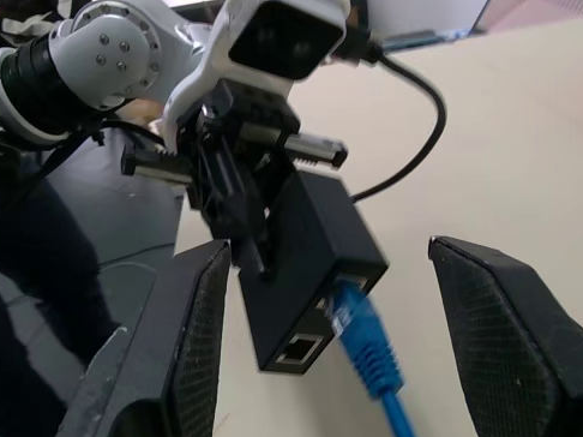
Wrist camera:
* **nearer the camera, the spot at pixel (287, 216) or the spot at pixel (175, 423):** spot at pixel (175, 423)
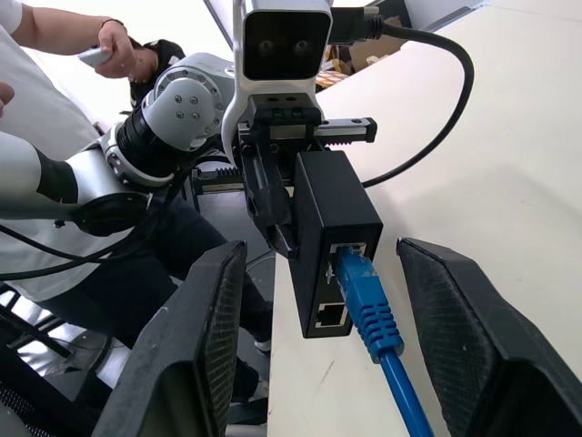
* **nearer the camera, the spot at pixel (112, 150) or the spot at pixel (292, 36):** spot at pixel (292, 36)
